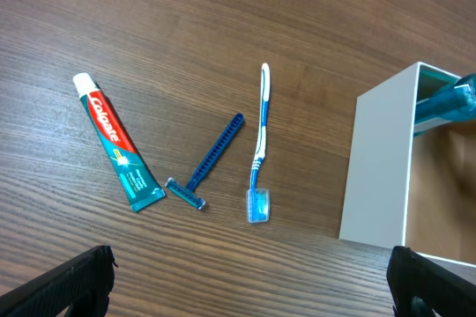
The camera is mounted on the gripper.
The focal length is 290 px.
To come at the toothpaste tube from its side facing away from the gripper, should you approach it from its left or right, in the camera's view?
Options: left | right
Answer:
left
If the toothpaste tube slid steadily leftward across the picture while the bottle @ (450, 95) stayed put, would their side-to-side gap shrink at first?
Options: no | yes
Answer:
no
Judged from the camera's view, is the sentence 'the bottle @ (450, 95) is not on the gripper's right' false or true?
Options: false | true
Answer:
false
